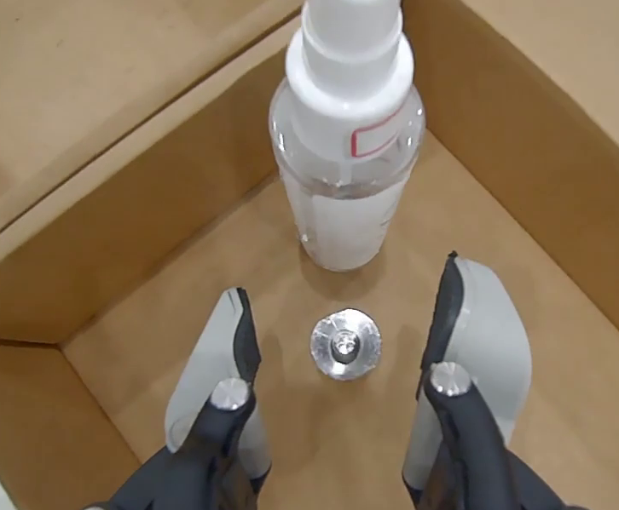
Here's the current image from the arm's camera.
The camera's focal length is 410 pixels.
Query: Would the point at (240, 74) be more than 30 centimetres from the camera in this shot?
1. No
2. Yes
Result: 1.
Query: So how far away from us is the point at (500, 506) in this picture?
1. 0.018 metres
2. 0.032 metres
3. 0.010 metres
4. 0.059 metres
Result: 4.
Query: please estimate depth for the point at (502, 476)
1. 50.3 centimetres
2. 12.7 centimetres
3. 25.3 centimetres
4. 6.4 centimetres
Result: 4.
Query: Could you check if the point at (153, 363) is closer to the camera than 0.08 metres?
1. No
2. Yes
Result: 1.
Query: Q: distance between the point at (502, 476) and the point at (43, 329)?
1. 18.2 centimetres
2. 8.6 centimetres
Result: 1.
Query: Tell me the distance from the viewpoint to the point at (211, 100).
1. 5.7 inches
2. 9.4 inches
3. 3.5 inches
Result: 1.
